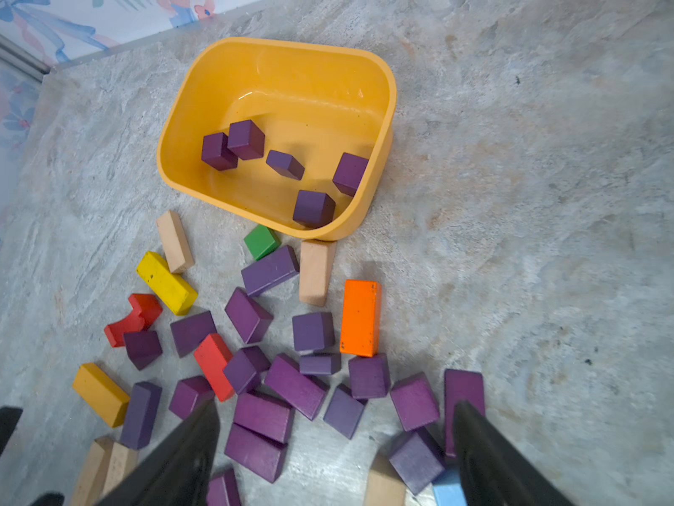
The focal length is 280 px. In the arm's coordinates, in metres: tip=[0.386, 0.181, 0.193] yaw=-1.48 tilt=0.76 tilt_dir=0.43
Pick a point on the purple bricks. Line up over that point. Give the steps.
Purple bricks: at (246, 138)
Where the gripper would land: (402, 360)
Offset right in the picture ≈ -0.152 m
Offset up in the picture ≈ 0.213 m
Picture right, in the arm's axes = (cos(yaw), sin(yaw)) = (cos(-1.48), sin(-1.48)) = (0.091, -0.996)
Picture up, in the arm's axes = (-sin(yaw), cos(yaw)) = (0.996, 0.091)
Move = offset right × picture right + offset up × picture up = -0.152 × (0.091, -0.996) + 0.213 × (0.996, 0.091) = (0.198, 0.171) m
Goal = tip + move = (0.386, 0.181) + (0.198, 0.171) = (0.584, 0.352) m
Length of the move = √(0.198² + 0.171²) = 0.262 m
Lined up before moving (within 0.02 m)? 0.262 ≥ 0.02, so no
